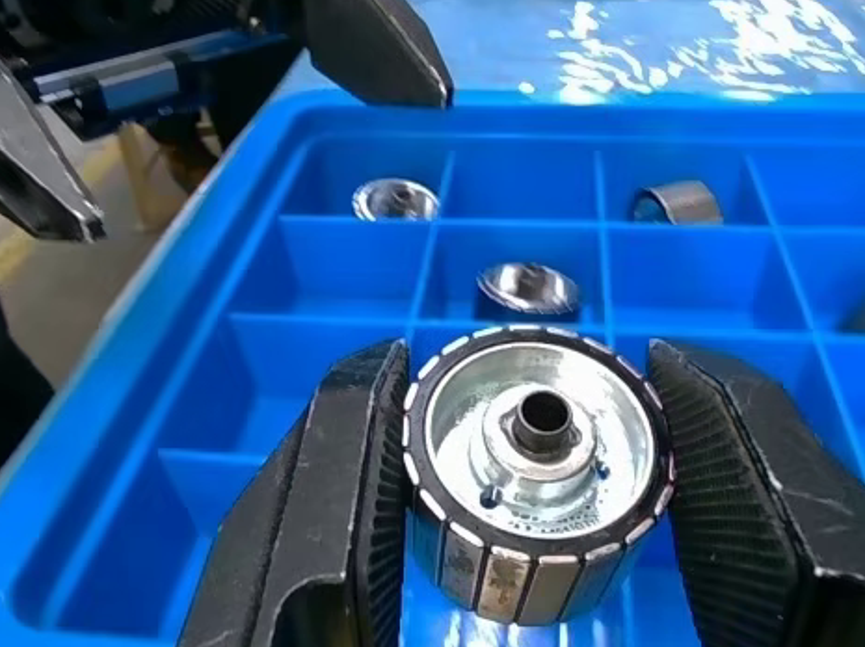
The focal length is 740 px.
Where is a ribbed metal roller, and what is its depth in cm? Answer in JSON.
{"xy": [540, 471], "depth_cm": 8.2}
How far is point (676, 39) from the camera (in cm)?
44.2
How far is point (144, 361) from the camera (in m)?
0.178
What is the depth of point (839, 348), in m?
0.189
